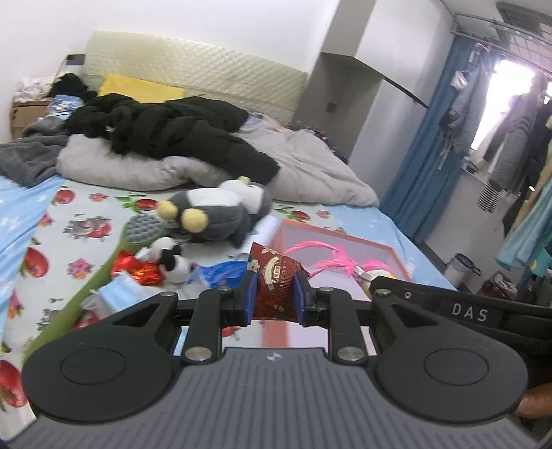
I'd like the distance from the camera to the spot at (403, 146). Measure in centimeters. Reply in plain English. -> The distance from the camera to the spot at (403, 146) is 227.1 cm.
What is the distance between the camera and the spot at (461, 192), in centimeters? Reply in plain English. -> In this image, the depth of the spot at (461, 192) is roughly 197.1 cm.
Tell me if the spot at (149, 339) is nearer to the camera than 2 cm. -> no
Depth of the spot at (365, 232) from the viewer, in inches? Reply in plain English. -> The estimated depth of the spot at (365, 232) from the camera is 36.2 in.
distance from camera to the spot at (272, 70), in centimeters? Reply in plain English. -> The range from the camera to the spot at (272, 70) is 185.2 cm.
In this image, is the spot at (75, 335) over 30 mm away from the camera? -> yes
